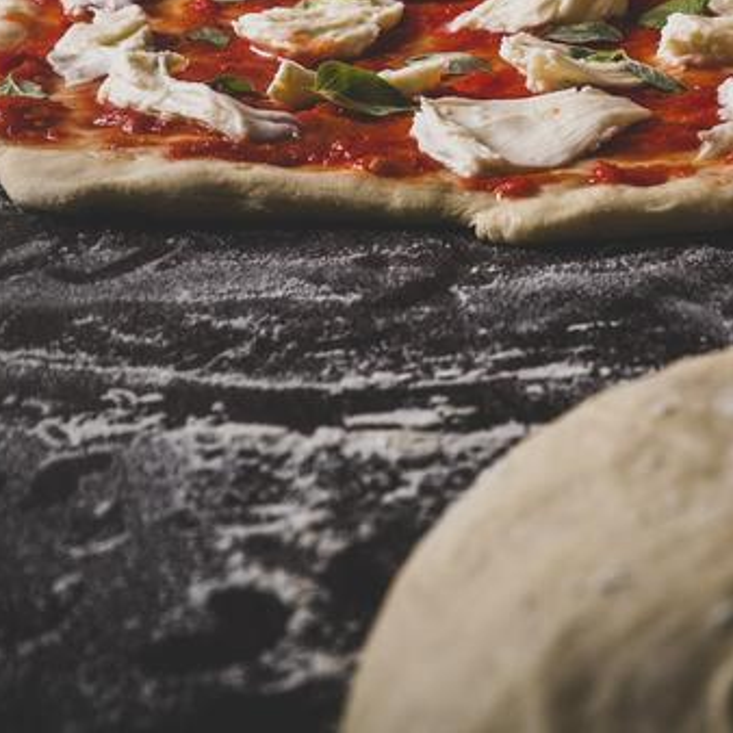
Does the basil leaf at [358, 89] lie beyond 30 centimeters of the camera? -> Yep.
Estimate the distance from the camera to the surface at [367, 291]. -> 54.7 centimeters.
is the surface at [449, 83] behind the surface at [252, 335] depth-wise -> Yep.
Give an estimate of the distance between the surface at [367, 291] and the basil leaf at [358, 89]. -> 9.8 centimeters.
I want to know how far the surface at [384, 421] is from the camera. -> 50.0 centimeters.
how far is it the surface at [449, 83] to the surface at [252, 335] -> 14.1 centimeters.
